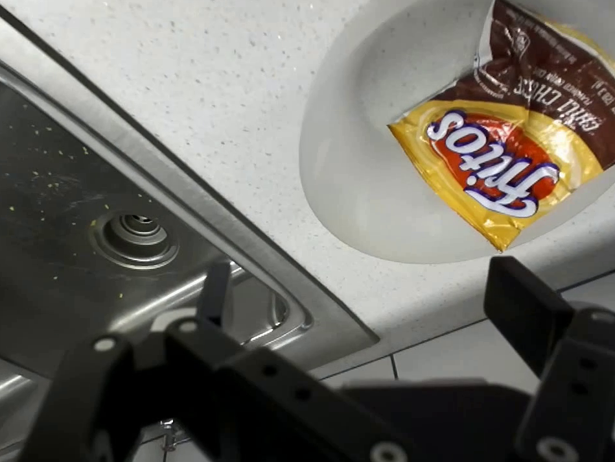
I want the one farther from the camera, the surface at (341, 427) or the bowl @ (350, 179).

The bowl @ (350, 179) is further.

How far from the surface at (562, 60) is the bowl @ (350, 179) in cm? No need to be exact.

They're about 16 cm apart.

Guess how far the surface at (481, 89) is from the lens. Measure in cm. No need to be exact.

That's 32 cm.

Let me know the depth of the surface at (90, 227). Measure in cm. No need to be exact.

Maybe 50 cm.

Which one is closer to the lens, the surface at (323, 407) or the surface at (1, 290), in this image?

The surface at (323, 407) is nearer the lens.

